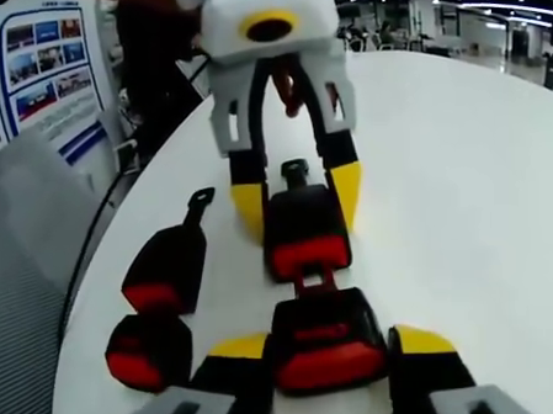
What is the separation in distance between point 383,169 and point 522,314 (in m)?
0.183

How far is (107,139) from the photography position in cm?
173.0

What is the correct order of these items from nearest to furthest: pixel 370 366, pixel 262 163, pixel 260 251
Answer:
1. pixel 370 366
2. pixel 262 163
3. pixel 260 251

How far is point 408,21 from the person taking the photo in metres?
4.155

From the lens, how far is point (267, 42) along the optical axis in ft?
0.366

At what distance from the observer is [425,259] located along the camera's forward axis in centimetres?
14.4

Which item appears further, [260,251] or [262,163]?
[260,251]

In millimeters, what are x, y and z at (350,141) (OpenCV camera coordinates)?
(46, -42, 157)

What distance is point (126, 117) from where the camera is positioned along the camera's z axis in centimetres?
124.9

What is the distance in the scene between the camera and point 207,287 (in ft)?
0.567

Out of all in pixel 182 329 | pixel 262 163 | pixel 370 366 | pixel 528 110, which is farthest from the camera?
pixel 528 110

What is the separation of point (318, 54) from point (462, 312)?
17.7 centimetres

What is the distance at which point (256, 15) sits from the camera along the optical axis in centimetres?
9.4

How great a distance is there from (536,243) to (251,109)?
0.227 meters

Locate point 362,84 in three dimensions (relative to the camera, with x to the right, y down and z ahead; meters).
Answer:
(0.197, -0.301, 0.555)

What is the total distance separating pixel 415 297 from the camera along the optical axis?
126 millimetres

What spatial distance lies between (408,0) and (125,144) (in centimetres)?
610.3

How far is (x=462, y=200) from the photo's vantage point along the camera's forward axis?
0.175m

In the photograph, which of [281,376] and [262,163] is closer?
[281,376]

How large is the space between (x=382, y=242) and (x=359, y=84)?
0.518 m

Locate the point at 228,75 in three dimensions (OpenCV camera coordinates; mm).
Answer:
(-34, -83, 150)

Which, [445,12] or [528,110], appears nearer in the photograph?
[528,110]

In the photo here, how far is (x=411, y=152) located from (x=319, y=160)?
0.104 meters
